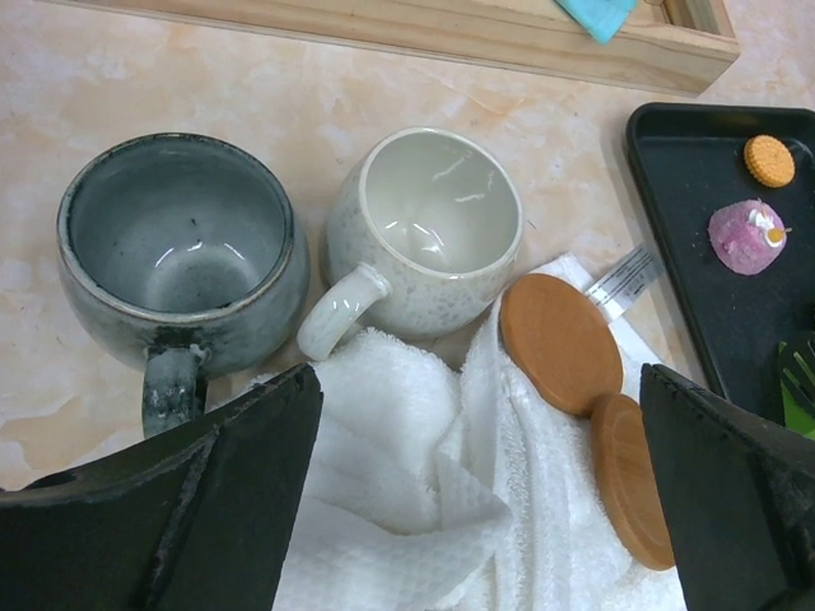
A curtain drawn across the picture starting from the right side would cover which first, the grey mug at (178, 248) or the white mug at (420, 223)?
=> The white mug.
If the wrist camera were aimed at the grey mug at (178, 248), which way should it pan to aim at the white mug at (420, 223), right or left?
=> Right.
